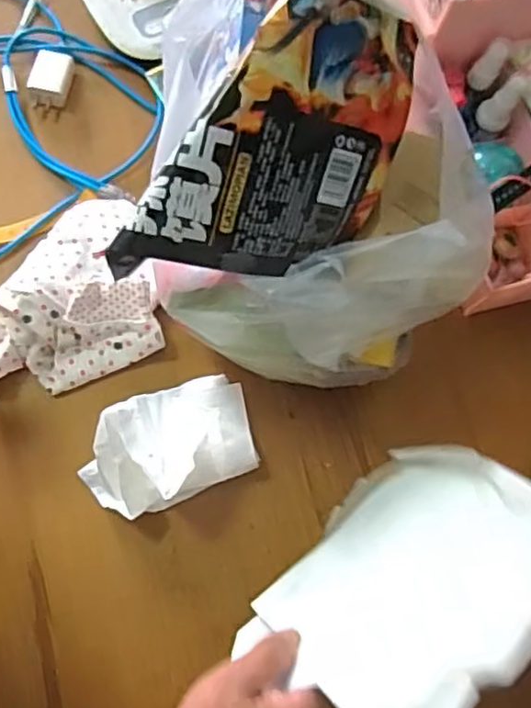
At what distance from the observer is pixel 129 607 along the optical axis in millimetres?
539

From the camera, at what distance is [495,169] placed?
61.1 centimetres

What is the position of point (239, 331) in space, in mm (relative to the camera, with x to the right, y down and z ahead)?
(-22, -18, 507)

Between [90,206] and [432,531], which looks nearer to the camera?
[432,531]

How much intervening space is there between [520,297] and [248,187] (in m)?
0.33

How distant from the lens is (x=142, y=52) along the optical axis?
663 millimetres

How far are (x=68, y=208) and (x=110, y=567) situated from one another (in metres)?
0.32

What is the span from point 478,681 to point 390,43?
0.37 meters

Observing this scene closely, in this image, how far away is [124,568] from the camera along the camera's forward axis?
1.799 feet

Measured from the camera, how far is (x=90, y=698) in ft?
1.67

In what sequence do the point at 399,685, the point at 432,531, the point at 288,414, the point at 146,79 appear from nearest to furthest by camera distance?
the point at 399,685, the point at 432,531, the point at 288,414, the point at 146,79

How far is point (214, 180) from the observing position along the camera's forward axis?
419mm

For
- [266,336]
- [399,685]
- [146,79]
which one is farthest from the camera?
[146,79]

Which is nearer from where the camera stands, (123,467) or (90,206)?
(123,467)

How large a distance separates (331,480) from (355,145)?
0.923 feet

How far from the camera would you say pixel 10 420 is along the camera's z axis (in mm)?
566

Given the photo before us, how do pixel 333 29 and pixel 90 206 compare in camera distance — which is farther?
pixel 90 206

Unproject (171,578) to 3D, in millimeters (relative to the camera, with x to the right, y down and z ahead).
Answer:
(-79, 181, 549)

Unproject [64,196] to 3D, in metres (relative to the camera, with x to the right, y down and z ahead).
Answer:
(-0.196, -0.152, 0.632)

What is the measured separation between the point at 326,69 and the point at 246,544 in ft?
1.21

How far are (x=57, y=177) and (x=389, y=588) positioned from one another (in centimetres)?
46.7

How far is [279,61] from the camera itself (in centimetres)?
40.9

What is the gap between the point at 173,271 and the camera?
585 mm
